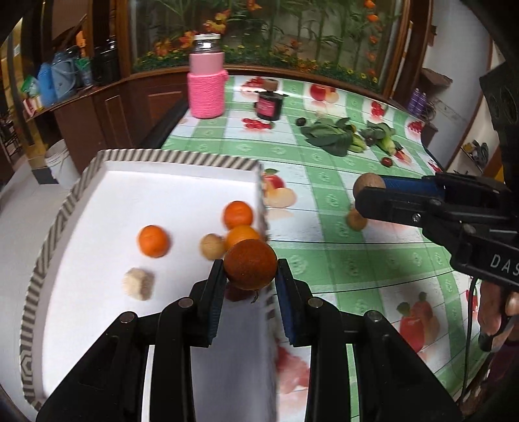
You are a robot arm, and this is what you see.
How many inches is the pink knit-sleeved bottle from the camera along each axis? The axes are x right, y down, z forward; give signed x, y, z.
(-3.1, -10.1, 12.2)
